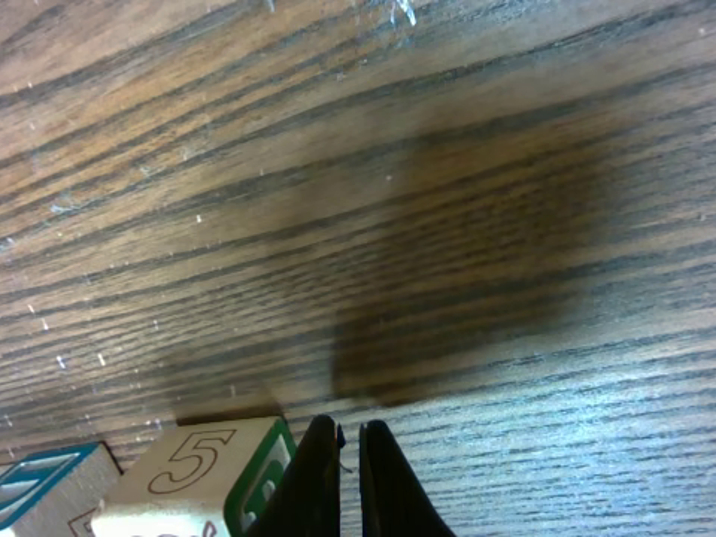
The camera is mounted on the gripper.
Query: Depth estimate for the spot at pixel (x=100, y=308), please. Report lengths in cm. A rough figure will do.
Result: 12 cm
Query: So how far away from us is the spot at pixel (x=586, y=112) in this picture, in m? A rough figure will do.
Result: 0.08 m
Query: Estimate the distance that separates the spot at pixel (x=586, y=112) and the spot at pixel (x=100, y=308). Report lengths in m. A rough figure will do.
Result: 0.11 m
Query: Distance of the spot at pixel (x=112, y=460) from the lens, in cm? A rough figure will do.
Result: 13 cm
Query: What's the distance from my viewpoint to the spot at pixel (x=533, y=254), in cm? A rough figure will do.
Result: 9 cm
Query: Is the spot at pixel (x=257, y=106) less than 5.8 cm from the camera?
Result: no
